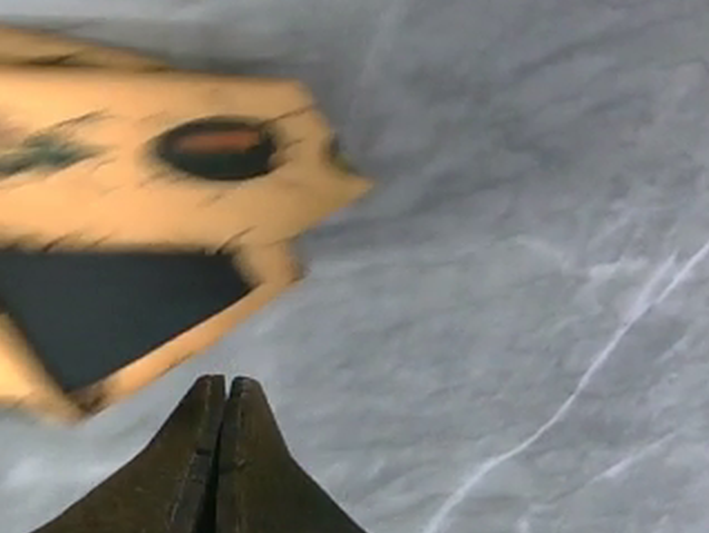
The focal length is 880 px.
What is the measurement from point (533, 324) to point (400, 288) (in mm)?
35

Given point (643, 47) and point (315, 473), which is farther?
point (315, 473)

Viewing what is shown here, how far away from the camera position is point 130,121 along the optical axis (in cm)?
13.8

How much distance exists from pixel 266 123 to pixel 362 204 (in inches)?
1.37

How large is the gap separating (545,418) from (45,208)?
133mm

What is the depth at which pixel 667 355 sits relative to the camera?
219 millimetres

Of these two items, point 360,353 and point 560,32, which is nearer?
point 560,32

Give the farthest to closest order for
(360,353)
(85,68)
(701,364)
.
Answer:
(701,364)
(360,353)
(85,68)

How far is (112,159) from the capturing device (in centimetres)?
14.1

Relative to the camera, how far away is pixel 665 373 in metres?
0.222

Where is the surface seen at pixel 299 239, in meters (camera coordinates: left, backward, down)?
(0.011, -0.175, -0.005)

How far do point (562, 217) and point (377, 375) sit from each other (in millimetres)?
53

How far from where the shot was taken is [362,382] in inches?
7.86

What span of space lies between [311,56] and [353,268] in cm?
4.7

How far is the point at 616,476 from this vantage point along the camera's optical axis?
0.786 ft

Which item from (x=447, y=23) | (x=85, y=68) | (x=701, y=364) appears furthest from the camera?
(x=701, y=364)

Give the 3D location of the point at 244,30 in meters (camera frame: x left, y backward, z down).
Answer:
(0.019, -0.149, -0.040)

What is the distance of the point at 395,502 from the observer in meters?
0.225

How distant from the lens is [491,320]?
199mm

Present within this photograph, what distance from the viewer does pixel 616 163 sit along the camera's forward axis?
0.184 metres

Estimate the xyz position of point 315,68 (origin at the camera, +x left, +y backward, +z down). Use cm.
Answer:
(0.7, -15.6, -3.5)

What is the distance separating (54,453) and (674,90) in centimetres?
14.9

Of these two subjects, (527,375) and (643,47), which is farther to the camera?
(527,375)
